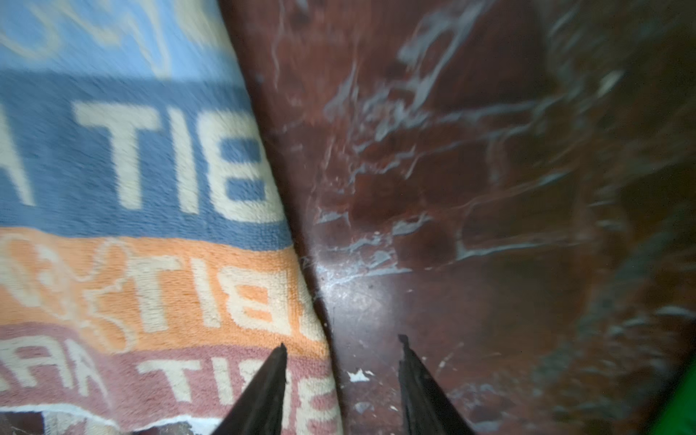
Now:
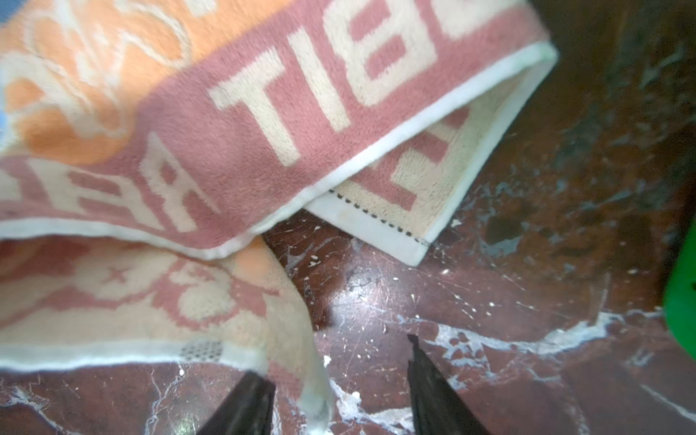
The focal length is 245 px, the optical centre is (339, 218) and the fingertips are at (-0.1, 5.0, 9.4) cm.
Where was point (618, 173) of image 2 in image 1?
[585, 390]
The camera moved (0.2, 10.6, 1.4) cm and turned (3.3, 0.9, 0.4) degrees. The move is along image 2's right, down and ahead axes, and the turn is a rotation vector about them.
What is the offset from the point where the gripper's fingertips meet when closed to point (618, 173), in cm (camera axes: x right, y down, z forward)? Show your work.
In image 1: (585, 390)
Lens distortion: small
With the camera's turn undone = (585, 390) rotated by (-3.3, -0.9, -0.4) degrees = (589, 407)
Shift in y = 407 - 173 = 234 px
Pixels from centre = 407 - 218 = 189 px
Depth = (focal length * move down - pixels from centre * move ahead) / shift = (245 * 10.6 - 189 * 1.4) / 234 = (2597 - 264.6) / 234 = 2332.4 / 234 = 10.0 cm
Right of the camera = (x - centre x) * depth / focal length = (618 - 339) * 10.0 / 245 = 11.4 cm
Down from the camera = (y - centre y) * depth / focal length = (173 - 218) * 10.0 / 245 = -1.8 cm
From the fingertips = (right, down, depth) - fingertips = (11.4, -1.8, 10.0) - (-0.1, 5.0, 9.4) = (11.5, -6.8, 0.6) cm
Between the fingers? no
